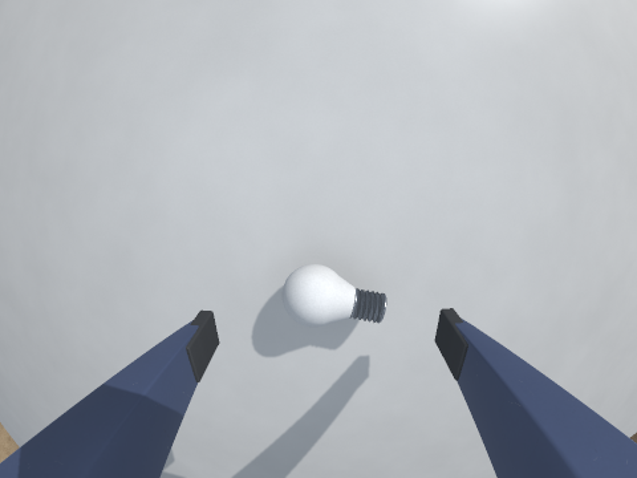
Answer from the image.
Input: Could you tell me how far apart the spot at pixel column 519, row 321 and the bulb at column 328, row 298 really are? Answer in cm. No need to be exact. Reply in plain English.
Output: Straight line: 12 cm.
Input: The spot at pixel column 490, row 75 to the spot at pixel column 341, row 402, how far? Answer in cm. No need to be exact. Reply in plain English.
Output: ~20 cm
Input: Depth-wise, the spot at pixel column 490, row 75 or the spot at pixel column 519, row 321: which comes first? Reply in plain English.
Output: It's the spot at pixel column 490, row 75.
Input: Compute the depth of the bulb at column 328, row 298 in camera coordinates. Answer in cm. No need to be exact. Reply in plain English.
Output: Maybe 11 cm.
